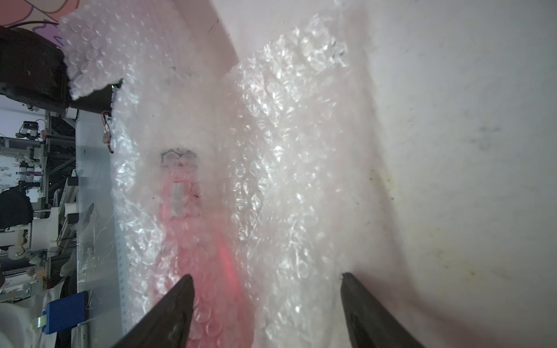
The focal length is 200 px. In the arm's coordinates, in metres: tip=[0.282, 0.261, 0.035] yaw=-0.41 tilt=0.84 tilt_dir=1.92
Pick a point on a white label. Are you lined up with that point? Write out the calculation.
White label: at (180, 197)
Where the gripper would land, going straight down: (302, 267)
Offset right in the picture: about -0.072 m
Offset up in the picture: about 0.040 m
Picture right, in the arm's axes = (cos(yaw), sin(yaw)) = (cos(-0.41), sin(-0.41)) = (0.917, -0.399)
Picture up, in the arm's axes = (-sin(yaw), cos(yaw)) = (0.399, 0.917)
Move = offset right * picture right + offset up * picture up = -0.072 * (0.917, -0.399) + 0.040 * (0.399, 0.917) = (-0.050, 0.065) m
New position = tip + move = (0.282, 0.261) + (-0.050, 0.065) = (0.232, 0.326) m
Length of the move = sqrt((-0.050)^2 + 0.065^2) = 0.082 m
Lined up (within 0.02 m)? 0.082 >= 0.02, so no
